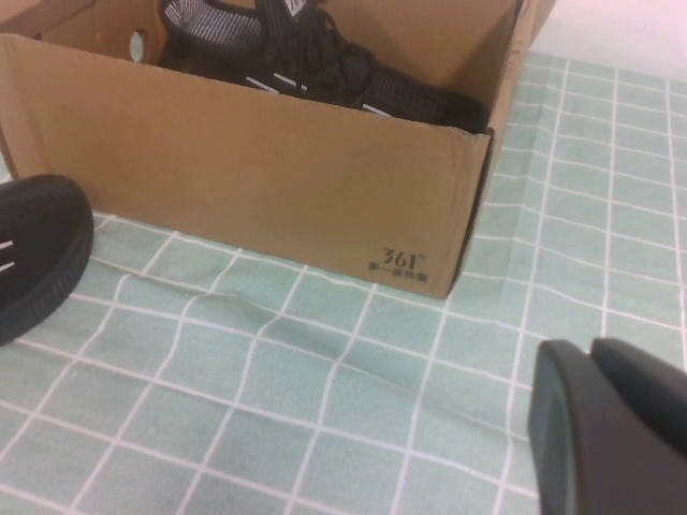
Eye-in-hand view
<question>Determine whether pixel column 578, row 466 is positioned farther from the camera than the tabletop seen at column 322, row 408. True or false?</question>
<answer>false</answer>
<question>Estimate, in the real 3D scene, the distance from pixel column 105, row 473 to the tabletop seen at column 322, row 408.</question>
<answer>~11.0 cm</answer>
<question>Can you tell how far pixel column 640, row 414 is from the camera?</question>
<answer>~8.9 cm</answer>
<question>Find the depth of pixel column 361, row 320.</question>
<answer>~39.6 cm</answer>
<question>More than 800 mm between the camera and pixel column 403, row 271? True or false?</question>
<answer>false</answer>
